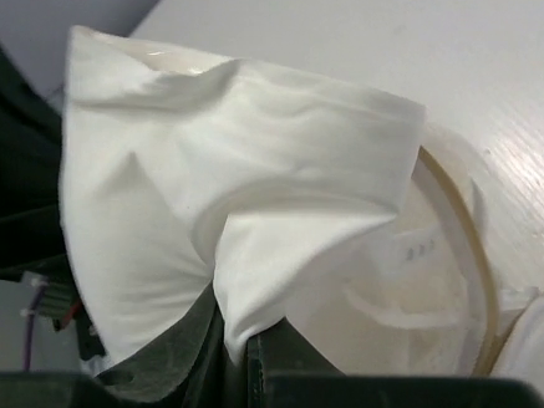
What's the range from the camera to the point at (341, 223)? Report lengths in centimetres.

11.3 centimetres

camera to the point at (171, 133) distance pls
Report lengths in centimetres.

13.2 centimetres

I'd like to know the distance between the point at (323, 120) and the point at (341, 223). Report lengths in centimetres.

2.4 centimetres

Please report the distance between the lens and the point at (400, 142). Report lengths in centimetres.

12.1 centimetres

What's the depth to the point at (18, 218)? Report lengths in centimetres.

19.4 centimetres

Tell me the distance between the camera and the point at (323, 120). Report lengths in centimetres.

11.4 centimetres

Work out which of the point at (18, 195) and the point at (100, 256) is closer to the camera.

the point at (100, 256)

